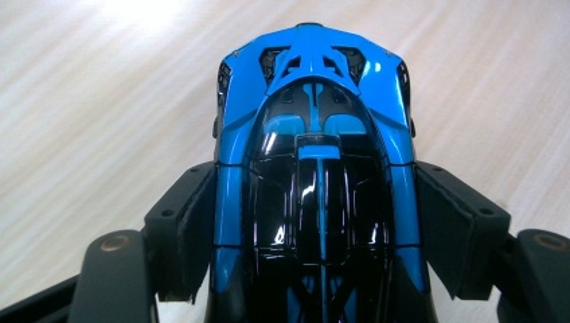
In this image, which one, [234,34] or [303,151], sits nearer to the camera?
[303,151]

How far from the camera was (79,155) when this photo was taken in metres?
0.13

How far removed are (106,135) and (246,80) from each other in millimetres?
87

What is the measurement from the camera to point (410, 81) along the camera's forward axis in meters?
0.15

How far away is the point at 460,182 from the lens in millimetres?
76

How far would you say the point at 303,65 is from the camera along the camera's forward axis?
8.9 centimetres

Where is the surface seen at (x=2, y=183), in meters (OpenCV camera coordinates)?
(-0.127, 0.010, 0.130)

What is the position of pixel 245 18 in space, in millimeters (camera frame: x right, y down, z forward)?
(-22, -78, 157)

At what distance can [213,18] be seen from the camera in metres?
0.16

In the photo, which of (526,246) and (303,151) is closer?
(526,246)

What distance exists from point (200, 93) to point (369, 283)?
11.4cm

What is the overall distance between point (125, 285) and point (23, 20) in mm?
183

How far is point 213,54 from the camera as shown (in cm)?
15.0

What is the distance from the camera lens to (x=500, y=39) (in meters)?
0.15

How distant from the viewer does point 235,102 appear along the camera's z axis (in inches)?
3.48

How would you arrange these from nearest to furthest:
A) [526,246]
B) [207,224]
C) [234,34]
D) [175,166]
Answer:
[526,246] < [207,224] < [175,166] < [234,34]

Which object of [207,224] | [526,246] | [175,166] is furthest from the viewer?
[175,166]

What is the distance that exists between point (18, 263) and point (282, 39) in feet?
0.46

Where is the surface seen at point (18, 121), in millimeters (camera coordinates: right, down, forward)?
(-128, -19, 139)

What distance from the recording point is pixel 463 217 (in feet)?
0.21

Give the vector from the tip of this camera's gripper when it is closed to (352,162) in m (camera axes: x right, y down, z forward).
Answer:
(0.009, -0.007, -0.033)

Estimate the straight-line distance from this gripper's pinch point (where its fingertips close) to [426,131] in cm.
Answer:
6.6

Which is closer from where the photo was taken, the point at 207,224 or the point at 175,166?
the point at 207,224

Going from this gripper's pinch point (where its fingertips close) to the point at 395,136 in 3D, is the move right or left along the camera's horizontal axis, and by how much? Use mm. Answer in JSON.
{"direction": "right", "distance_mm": 23}

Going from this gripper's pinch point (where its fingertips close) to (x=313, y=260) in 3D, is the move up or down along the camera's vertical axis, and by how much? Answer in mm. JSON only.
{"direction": "down", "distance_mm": 18}

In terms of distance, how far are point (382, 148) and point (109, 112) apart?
128 millimetres

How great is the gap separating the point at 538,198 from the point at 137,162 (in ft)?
0.59
